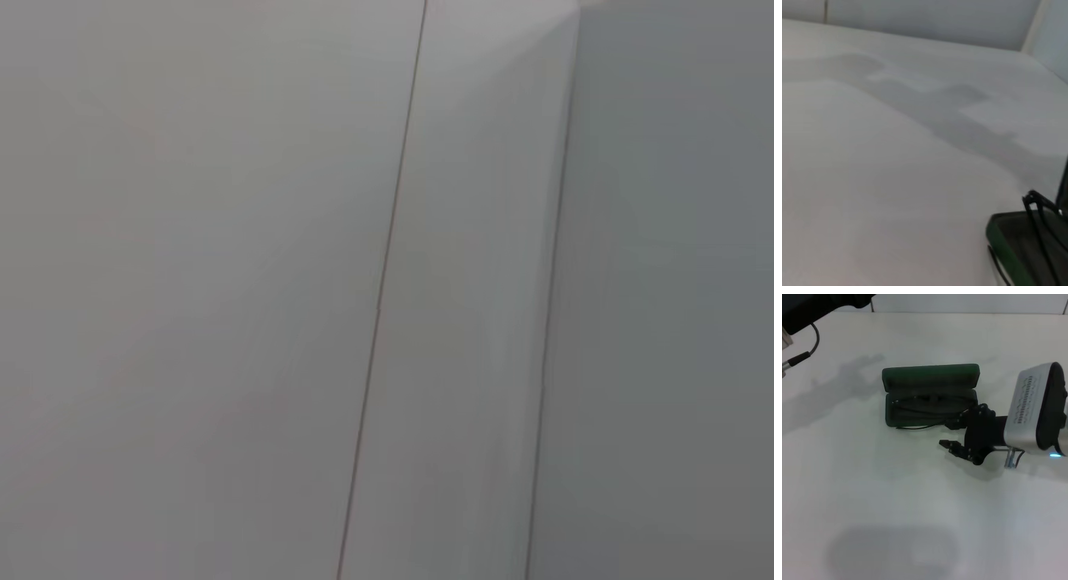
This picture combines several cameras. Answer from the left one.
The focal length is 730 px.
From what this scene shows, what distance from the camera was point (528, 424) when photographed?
2.765ft

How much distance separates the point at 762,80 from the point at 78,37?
2.433 feet

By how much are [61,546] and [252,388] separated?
137 mm

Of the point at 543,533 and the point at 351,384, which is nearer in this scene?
the point at 351,384

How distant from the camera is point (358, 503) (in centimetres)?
53.7

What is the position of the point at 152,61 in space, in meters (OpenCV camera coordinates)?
(-0.114, -0.117, 0.372)

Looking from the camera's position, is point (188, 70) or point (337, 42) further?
point (337, 42)

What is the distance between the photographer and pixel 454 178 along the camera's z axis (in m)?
0.667

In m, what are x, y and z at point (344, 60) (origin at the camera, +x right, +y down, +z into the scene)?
(-0.024, -0.163, 0.516)

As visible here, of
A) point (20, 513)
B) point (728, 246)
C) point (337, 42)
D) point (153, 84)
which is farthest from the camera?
point (728, 246)

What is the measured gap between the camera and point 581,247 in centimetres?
90.2

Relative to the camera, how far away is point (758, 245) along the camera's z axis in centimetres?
78.5

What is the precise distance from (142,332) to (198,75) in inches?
5.55

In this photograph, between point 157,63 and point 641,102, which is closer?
point 157,63

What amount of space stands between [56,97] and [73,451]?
158 millimetres

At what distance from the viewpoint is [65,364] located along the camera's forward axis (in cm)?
33.2

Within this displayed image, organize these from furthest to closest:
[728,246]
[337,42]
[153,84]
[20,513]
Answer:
[728,246] → [337,42] → [153,84] → [20,513]

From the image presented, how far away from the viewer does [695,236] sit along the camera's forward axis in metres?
0.823

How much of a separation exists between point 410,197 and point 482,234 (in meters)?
0.146

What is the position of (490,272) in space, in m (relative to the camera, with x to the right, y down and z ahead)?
(0.113, -0.021, 0.744)

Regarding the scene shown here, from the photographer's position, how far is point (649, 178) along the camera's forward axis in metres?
0.866

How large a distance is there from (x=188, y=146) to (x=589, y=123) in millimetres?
666

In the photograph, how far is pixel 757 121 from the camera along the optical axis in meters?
0.809
